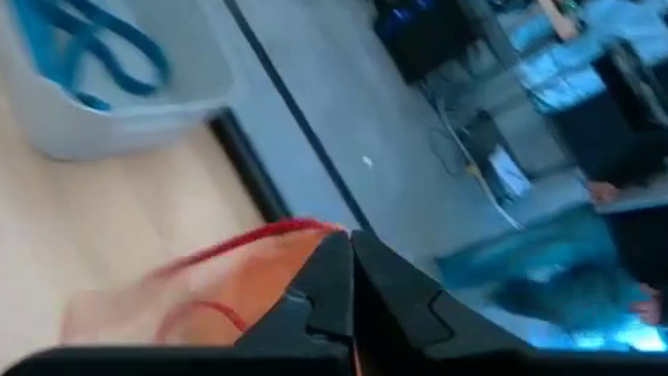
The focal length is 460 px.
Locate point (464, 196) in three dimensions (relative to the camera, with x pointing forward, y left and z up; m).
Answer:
(2.754, -0.757, -0.048)

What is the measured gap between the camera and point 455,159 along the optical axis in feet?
9.462

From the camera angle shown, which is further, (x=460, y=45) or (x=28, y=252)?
(x=460, y=45)

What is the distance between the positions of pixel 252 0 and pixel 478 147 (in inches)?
66.02

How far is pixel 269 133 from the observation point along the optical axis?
5.742 ft

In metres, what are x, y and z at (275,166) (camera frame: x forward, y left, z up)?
(1.696, 0.220, 0.079)

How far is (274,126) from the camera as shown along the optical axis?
5.861 ft

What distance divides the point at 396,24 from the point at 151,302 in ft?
8.787

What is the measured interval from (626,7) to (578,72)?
397 mm

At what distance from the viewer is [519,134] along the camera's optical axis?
3121 mm

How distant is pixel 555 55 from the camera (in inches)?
110.73

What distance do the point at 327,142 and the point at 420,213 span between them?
649 millimetres

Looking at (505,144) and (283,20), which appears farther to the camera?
(505,144)

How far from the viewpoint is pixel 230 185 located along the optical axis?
0.410 meters

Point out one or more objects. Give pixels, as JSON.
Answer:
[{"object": "red-orange band", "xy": [260, 242]}]

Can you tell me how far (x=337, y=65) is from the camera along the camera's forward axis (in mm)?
2320

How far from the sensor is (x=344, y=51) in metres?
2.433

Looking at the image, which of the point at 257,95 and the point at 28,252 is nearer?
the point at 28,252
